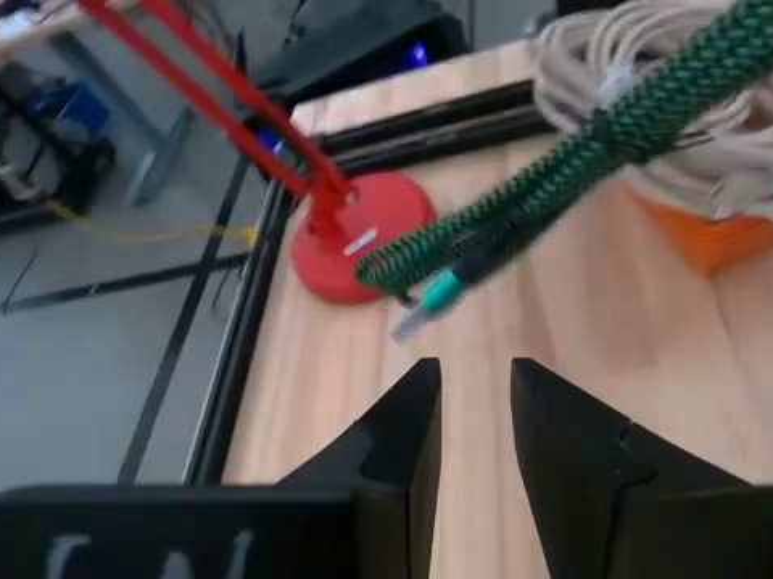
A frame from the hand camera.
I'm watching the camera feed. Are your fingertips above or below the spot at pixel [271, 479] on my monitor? above
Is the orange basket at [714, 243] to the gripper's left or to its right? right
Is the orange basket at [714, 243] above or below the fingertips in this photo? above
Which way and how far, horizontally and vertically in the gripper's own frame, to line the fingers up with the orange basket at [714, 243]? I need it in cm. right by 17.5cm, then down by 3.0cm
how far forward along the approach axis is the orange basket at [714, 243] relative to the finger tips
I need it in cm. around 23.6cm
